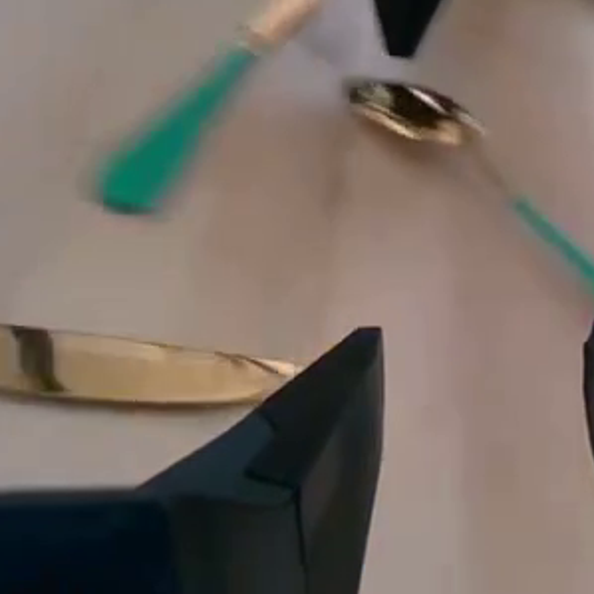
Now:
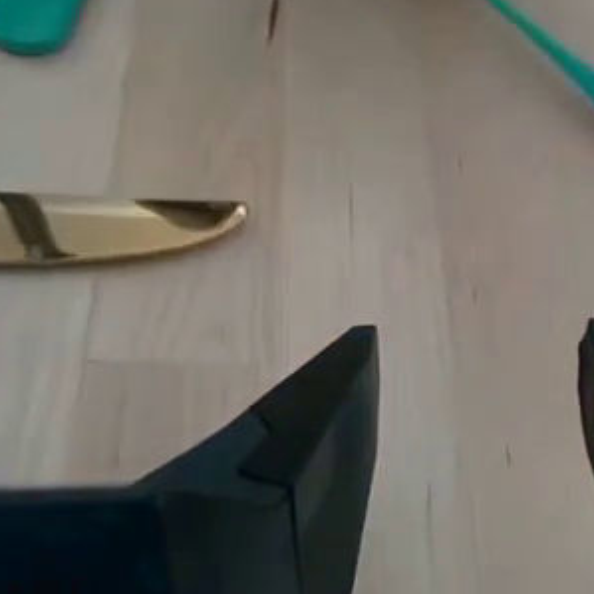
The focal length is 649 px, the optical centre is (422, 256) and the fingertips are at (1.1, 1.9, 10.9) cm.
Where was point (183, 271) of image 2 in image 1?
[201, 426]
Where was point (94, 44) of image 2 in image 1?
[184, 208]
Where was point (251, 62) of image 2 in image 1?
[310, 237]
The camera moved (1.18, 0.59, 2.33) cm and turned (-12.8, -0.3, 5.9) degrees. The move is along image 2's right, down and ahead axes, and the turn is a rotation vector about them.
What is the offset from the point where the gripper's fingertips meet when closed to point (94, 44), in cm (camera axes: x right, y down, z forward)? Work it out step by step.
Match in image 1: (184, 208)
Lens distortion: small
Without the rotation = (184, 208) rotated by (12.8, 0.3, -5.9) degrees = (167, 84)
Disparity in x = 167 − 94 = 73 px
Pixels from centre = 167 − 422 = -255 px
Depth = (focal length × move right − pixels from centre × move ahead) ÷ disparity = (649 × 1.18 − (-255) × 2.33) ÷ 73 = (765.82 − (-594.15)) ÷ 73 = 1359.97 ÷ 73 = 18.6 cm
Right of the camera = (x − centre x) × depth ÷ focal length = (94 − 422) × 18.6 ÷ 649 = -9.4 cm
Down from the camera = (y − centre y) × depth ÷ focal length = (44 − 256) × 18.6 ÷ 649 = -6.1 cm
From the fingertips = (right, down, depth) − fingertips = (-9.4, -6.1, 18.6) − (1.1, 1.9, 10.9) = (-10.5, -8.0, 7.7) cm
Between the fingers? no
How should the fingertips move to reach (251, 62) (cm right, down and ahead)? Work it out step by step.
Match in image 1: (310, 237)
Lens distortion: small
Without the rotation = (310, 237) rotated by (12.8, 0.3, -5.9) degrees = (301, 101)
Disparity in x = 301 − 251 = 50 px
Pixels from centre = 301 − 422 = -121 px
Depth = (focal length × move right − pixels from centre × move ahead) ÷ disparity = (649 × 1.18 − (-121) × 2.33) ÷ 50 = (765.82 − (-281.93)) ÷ 50 = 1047.75 ÷ 50 = 21.0 cm
Right of the camera = (x − centre x) × depth ÷ focal length = (251 − 422) × 21.0 ÷ 649 = -5.5 cm
Down from the camera = (y − centre y) × depth ÷ focal length = (62 − 256) × 21.0 ÷ 649 = -6.3 cm
From the fingertips = (right, down, depth) − fingertips = (-5.5, -6.3, 21.0) − (1.1, 1.9, 10.9) = (-6.6, -8.2, 10.1) cm
Between the fingers? no
